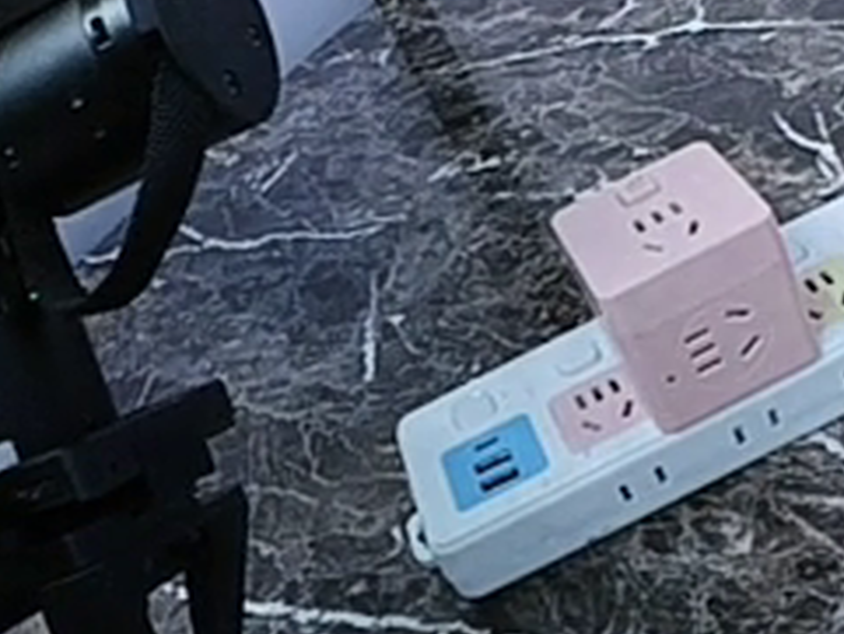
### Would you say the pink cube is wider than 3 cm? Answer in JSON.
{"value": true}

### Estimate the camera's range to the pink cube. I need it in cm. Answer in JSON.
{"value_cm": 35}

